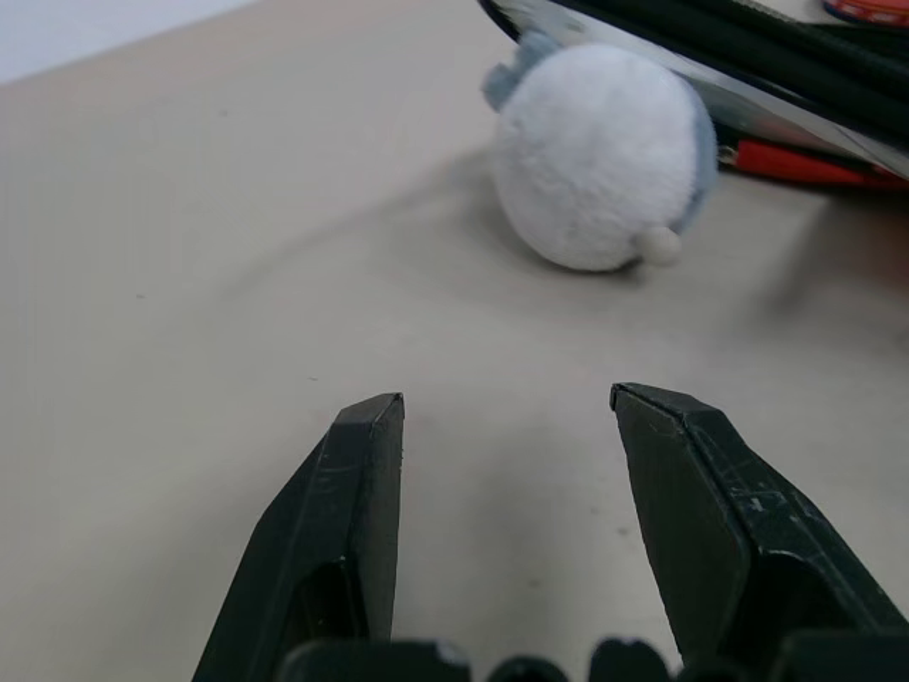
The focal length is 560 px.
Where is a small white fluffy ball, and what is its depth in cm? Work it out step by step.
Pixel: (604, 154)
Edge pixels: (603, 44), (603, 272)
Size in the image = 272 - 44 = 228 px
Actual size ≈ 7.2 cm
Depth = focal length × actual size / size in the image = 560 × 7.2 / 228 = 17.7 cm
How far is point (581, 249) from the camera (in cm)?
18.8
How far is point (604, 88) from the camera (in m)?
0.17
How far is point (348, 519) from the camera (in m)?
0.07
